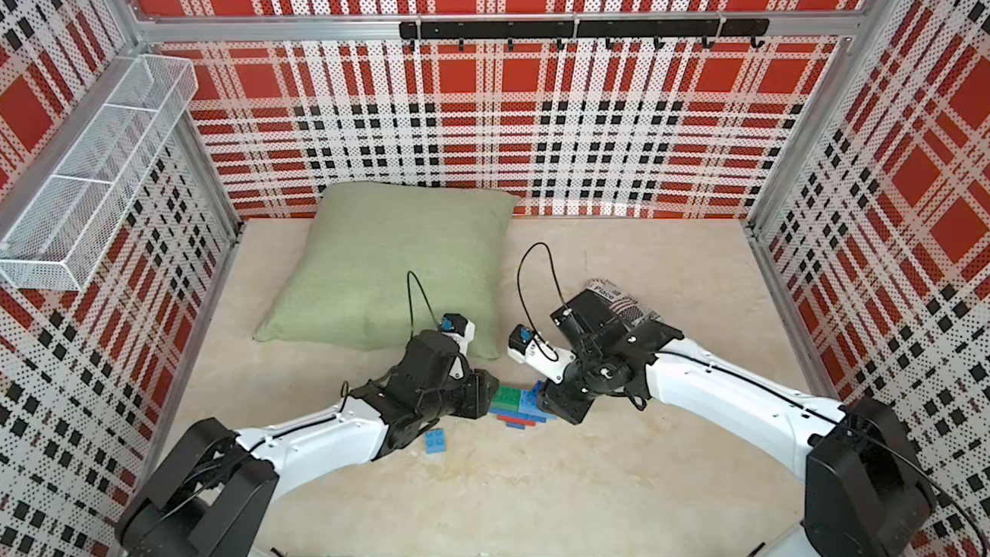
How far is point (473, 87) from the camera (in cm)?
103.6
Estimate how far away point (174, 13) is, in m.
0.91
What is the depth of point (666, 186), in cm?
123.2
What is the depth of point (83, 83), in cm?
81.5
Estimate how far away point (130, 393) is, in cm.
91.8
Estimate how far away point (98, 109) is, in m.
0.80
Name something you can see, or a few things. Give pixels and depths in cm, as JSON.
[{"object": "white wire mesh basket", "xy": [60, 244], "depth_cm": 69.6}]
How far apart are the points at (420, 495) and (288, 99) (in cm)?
74.4
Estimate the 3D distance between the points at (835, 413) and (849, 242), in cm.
64.4
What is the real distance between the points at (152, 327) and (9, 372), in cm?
30.8
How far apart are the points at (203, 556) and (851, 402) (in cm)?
104.3
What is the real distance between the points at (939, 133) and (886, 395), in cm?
41.4
